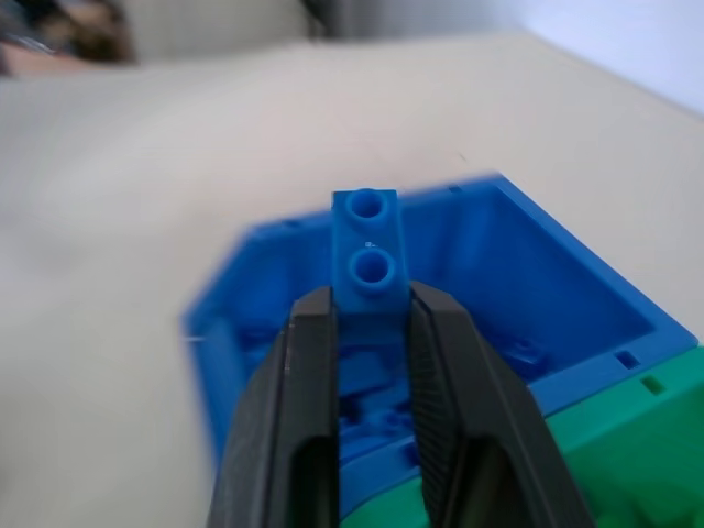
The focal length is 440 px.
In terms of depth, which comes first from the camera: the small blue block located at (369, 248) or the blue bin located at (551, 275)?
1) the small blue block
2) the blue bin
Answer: 1
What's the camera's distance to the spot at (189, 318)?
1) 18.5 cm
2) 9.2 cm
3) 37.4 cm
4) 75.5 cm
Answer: 1
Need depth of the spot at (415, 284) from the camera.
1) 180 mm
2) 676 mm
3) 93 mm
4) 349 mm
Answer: 3
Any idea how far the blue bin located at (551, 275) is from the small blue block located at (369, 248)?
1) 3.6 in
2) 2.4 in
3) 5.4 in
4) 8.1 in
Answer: 3
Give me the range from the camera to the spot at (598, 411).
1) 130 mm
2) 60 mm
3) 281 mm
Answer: 1
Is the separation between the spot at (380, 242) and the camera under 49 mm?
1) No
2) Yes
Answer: 1
